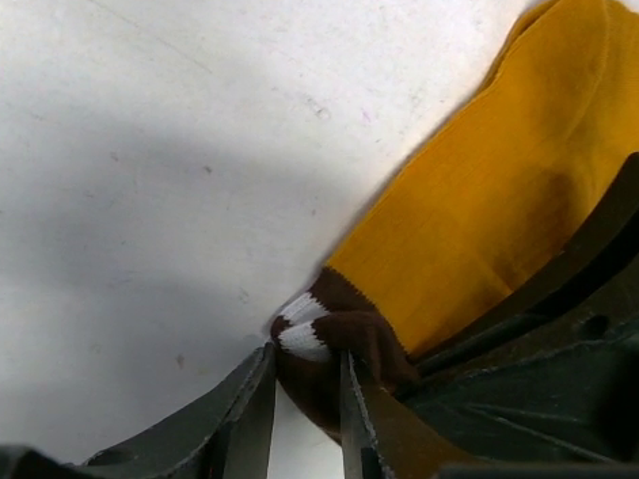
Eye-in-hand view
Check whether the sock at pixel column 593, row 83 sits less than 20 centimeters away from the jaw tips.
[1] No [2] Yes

2

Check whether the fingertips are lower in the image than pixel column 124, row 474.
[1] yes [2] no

2

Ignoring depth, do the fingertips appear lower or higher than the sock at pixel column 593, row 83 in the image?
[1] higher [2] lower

2

